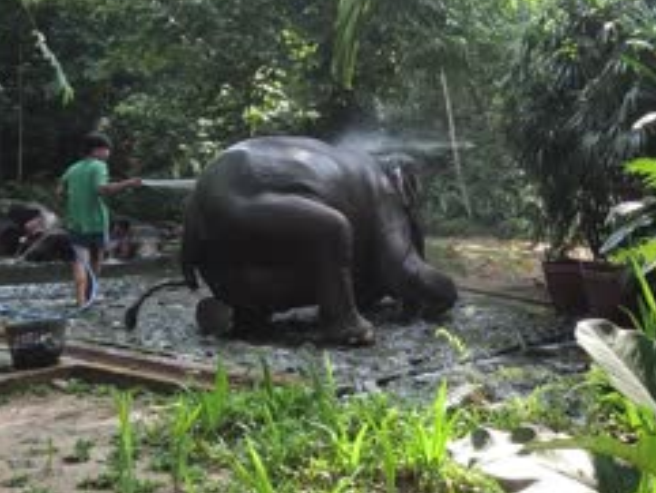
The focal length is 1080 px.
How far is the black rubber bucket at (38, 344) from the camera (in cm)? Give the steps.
Edges: (7, 344), (64, 344)
Actual size ~ 32.6 cm
Size in the image = 64 - 7 = 57 px
Depth = focal length * actual size / size in the image = 1080 * 32.6 / 57 = 617.7 cm
